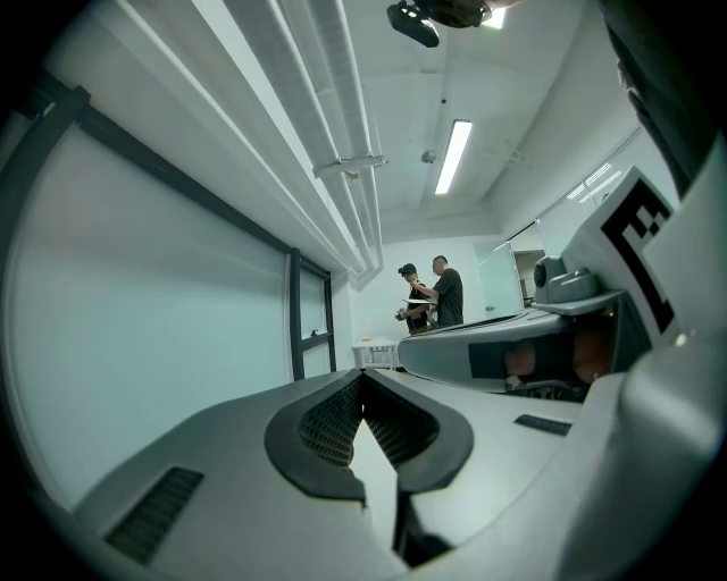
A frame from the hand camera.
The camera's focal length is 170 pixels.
The point at 394,227 closer than the point at 286,336? Answer yes or no.

No.

I'd like the distance from the camera to the point at 444,200. Reply in plain English.

That's 3.37 meters.

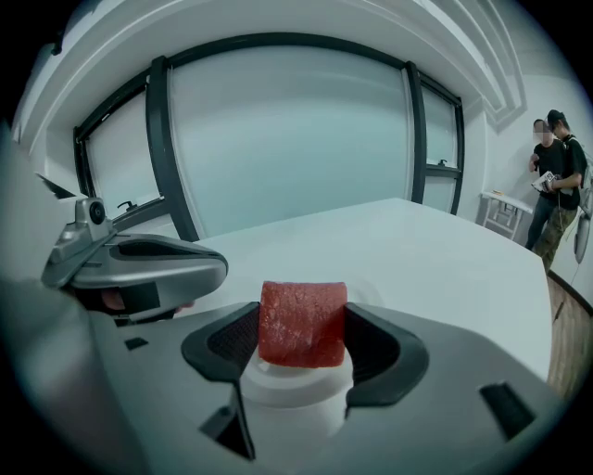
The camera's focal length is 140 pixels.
The point at 338,240 closer than the point at 323,110? Answer yes or no.

Yes.

I'd like the distance from the camera to the point at 309,264. Reply in plain English.

That's 0.25 meters.

